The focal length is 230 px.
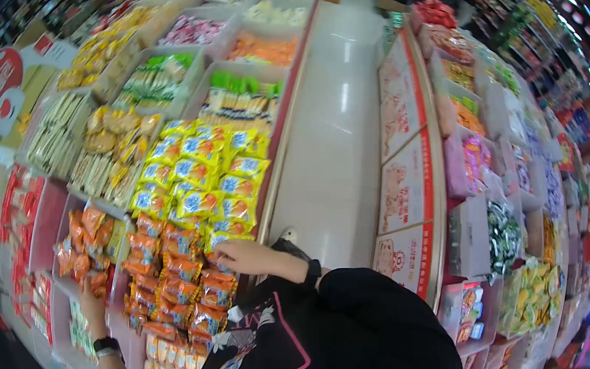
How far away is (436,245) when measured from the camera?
0.736 m

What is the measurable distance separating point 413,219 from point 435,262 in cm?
32.1

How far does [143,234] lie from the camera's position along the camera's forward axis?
44.3 centimetres

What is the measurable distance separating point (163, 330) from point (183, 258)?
184 mm

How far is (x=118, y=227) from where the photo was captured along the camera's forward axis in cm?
48.9

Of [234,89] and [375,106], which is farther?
[375,106]

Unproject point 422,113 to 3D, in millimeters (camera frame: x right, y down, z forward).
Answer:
(679, -381, 1039)

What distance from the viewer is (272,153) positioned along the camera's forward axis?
28.75 inches

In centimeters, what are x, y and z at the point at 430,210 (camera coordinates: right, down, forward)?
(59.3, 10.9, 87.0)

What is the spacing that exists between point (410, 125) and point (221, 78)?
1.033 metres

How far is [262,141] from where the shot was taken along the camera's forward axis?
583 mm

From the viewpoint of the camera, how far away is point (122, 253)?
416 millimetres

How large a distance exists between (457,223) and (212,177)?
2.742 feet

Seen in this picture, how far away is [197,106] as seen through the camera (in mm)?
706

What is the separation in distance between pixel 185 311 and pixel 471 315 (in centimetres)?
98.7

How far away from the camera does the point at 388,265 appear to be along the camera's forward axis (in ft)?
3.623

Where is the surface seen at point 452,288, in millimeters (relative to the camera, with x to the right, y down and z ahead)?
(572, 370, 614)

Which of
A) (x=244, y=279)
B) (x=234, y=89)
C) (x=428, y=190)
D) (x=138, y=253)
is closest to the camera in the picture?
(x=138, y=253)

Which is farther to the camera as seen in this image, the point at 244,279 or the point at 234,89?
the point at 234,89

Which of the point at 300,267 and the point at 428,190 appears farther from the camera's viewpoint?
the point at 428,190

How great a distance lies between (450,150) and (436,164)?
3.93 inches

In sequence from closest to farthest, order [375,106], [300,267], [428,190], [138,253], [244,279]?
[300,267] < [138,253] < [244,279] < [428,190] < [375,106]

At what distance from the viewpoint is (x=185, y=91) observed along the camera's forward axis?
0.637 metres
